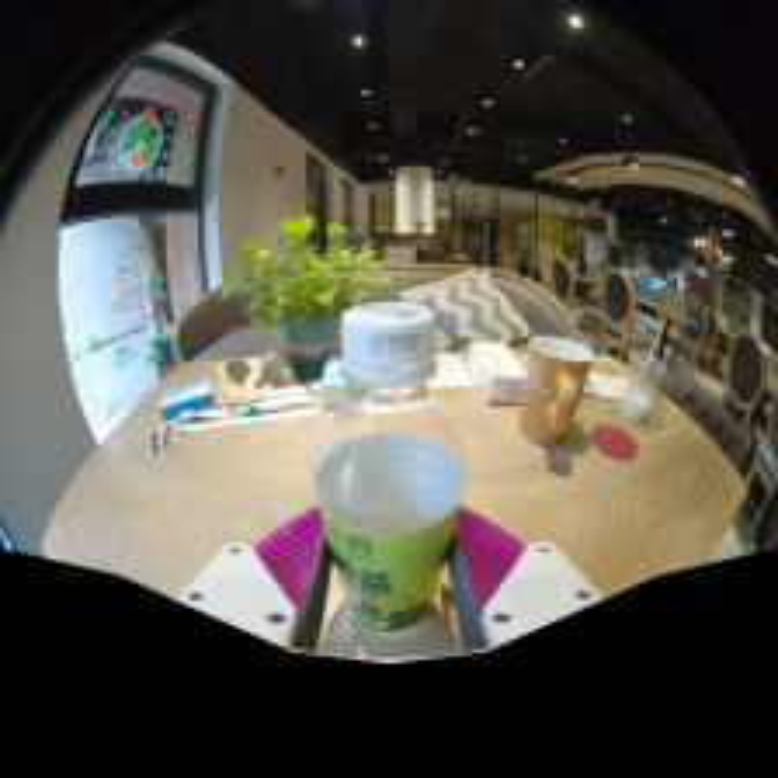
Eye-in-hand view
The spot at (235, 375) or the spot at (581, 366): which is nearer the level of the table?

the spot at (235, 375)

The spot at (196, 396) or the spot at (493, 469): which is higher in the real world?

the spot at (196, 396)

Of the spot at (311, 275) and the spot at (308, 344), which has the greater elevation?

the spot at (311, 275)

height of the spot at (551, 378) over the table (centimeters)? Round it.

10 cm

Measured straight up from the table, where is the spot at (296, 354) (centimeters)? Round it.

4 cm

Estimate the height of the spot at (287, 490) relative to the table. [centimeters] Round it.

0 cm

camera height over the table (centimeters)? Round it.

24 cm

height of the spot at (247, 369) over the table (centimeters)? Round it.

3 cm

